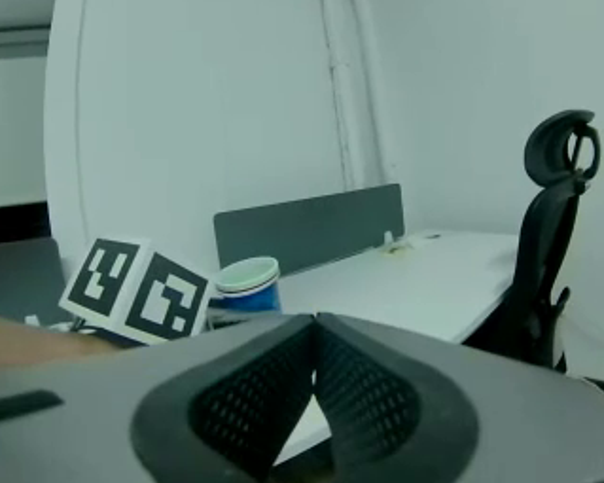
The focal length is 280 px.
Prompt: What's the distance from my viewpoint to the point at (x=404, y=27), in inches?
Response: The depth is 42.1 in.

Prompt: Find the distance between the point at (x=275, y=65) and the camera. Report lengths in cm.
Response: Roughly 98.4 cm from the viewpoint.

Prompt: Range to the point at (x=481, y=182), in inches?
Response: Approximately 41.1 in.

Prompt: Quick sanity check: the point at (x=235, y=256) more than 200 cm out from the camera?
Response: no

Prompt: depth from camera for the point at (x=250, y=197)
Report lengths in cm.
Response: Looks like 100.4 cm.

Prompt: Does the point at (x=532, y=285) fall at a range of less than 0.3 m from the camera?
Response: no

